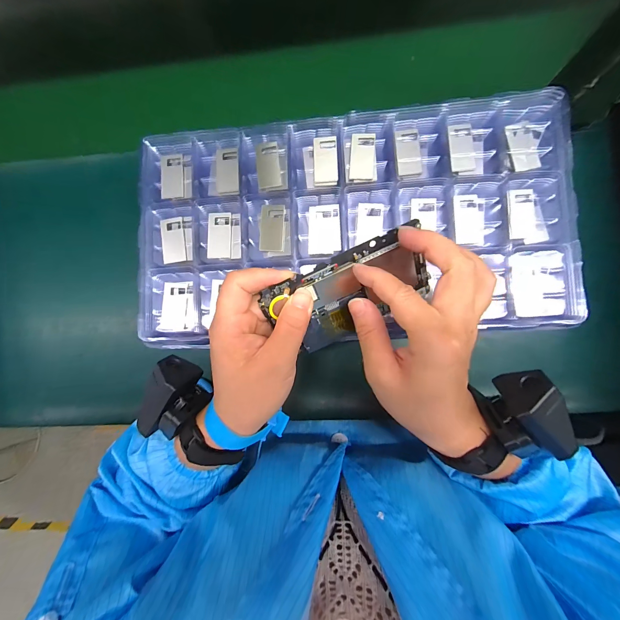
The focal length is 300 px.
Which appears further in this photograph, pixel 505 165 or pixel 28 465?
pixel 28 465

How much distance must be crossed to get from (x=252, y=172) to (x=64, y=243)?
303mm

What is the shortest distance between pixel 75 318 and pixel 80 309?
0.01m

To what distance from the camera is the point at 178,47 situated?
587mm

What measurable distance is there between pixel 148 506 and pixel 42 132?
0.65 m

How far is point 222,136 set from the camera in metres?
0.29

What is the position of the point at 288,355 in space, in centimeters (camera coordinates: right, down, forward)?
(-1.4, 3.1, 20.0)

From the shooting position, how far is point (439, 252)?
0.18m

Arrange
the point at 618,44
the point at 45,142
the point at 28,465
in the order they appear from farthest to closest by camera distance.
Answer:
the point at 28,465 > the point at 45,142 > the point at 618,44

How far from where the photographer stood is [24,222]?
1.259 ft

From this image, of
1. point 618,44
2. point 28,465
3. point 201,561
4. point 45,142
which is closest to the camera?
point 201,561

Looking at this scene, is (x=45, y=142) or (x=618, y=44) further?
(x=45, y=142)

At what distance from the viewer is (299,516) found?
214mm

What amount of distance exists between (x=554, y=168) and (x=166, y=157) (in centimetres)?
35.9

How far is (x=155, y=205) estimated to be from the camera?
0.29 meters

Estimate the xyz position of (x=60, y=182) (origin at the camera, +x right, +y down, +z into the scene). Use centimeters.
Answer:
(-31.4, -16.0, 37.2)

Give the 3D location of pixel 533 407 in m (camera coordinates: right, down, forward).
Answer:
(0.137, 0.060, 0.181)

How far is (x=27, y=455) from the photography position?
1.14m

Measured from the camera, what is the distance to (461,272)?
0.17 metres

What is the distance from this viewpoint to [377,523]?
0.669ft

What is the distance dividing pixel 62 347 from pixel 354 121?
0.47 m

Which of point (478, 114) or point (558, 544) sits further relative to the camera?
point (478, 114)

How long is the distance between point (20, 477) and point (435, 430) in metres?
1.62
